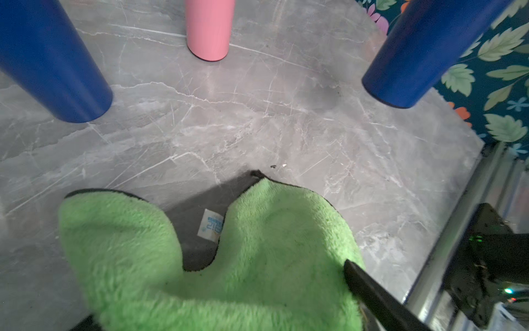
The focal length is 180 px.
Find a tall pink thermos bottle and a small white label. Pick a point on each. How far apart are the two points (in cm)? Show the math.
Tall pink thermos bottle: pixel (208, 14), depth ≈ 23.2 cm
Small white label: pixel (210, 229), depth ≈ 21.1 cm
Gap across the image ≈ 24.6 cm
Depth gap = 23.2 - 21.1 = 2.1 cm
Straight-line distance = √(gap across the image² + depth gap²) = √(24.6² + 2.1²) = 24.7 cm
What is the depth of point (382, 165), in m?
0.314
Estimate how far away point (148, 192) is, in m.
0.207
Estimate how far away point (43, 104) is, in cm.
18.8
